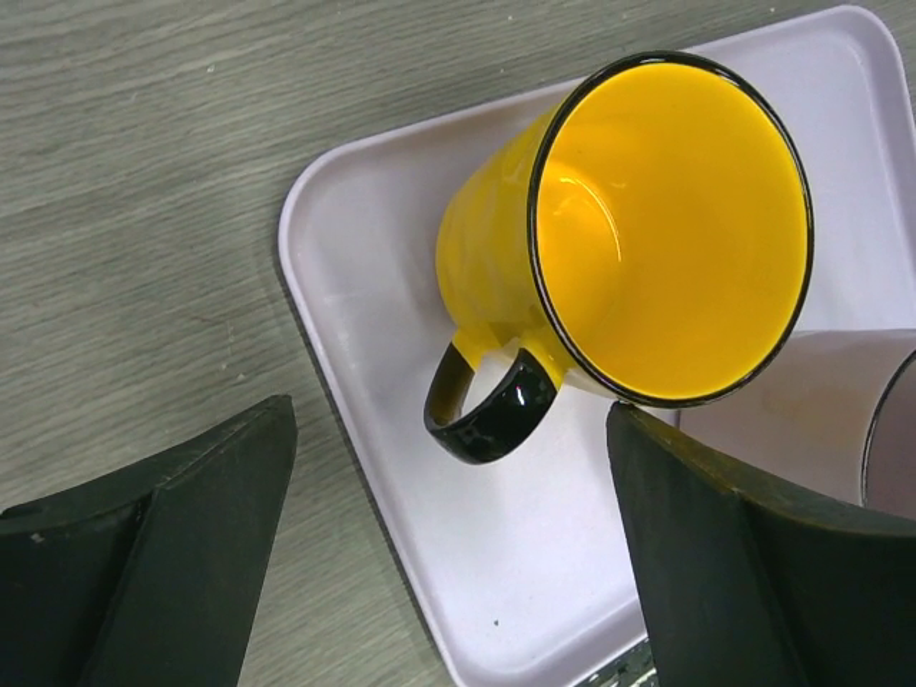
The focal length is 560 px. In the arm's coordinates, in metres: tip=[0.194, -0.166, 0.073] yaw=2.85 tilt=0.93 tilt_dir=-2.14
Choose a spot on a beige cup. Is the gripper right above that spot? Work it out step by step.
Beige cup: pixel (825, 421)
Going straight down, the gripper lands at: (450, 409)
Offset right in the picture: about 0.122 m
Offset up in the picture: about -0.006 m
Picture right, in the arm's axes = (cos(yaw), sin(yaw)) = (cos(2.85), sin(2.85)) = (-0.958, 0.287)
Picture up, in the arm's axes = (-sin(yaw), cos(yaw)) = (-0.287, -0.958)
Move = offset right * picture right + offset up * picture up = 0.122 * (-0.958, 0.287) + (-0.006) * (-0.287, -0.958) = (-0.115, 0.041) m
Goal = tip + move = (0.194, -0.166) + (-0.115, 0.041) = (0.079, -0.125) m
Length of the move = sqrt((-0.115)^2 + 0.041^2) = 0.122 m
Lined up (within 0.02 m)? 0.122 >= 0.02, so no
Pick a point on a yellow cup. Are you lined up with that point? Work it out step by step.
Yellow cup: pixel (627, 249)
Going straight down, the gripper lands at: (450, 409)
Offset right in the picture: about 0.080 m
Offset up in the picture: about 0.053 m
Picture right, in the arm's axes = (cos(yaw), sin(yaw)) = (cos(2.85), sin(2.85)) = (-0.958, 0.287)
Picture up, in the arm's axes = (-sin(yaw), cos(yaw)) = (-0.287, -0.958)
Move = offset right * picture right + offset up * picture up = 0.080 * (-0.958, 0.287) + 0.053 * (-0.287, -0.958) = (-0.092, -0.028) m
Goal = tip + move = (0.194, -0.166) + (-0.092, -0.028) = (0.102, -0.194) m
Length of the move = sqrt((-0.092)^2 + (-0.028)^2) = 0.096 m
Lined up (within 0.02 m)? 0.096 >= 0.02, so no
